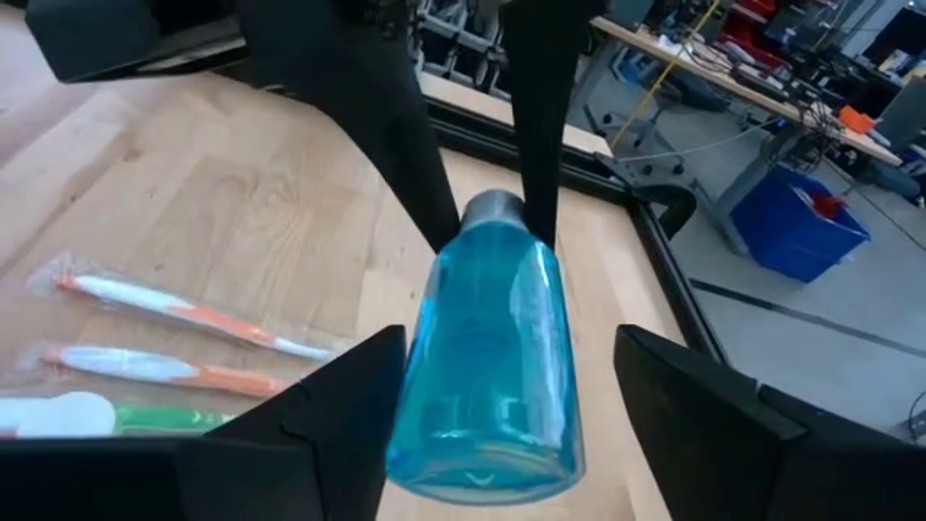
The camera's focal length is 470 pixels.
### How much left-right adjustment before the fingers are lined up with the blue bottle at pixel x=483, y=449, in centimeters?
left 0.7

### how much do we shift the wrist sideways to center the fingers on the toothbrush at pixel x=110, y=290
(Unit: centimeters)
left 20.7

### How far ahead of the fingertips is the toothbrush at pixel x=110, y=290, measured along the gripper's pointing direction, in centimeters? Digits only.
13.8

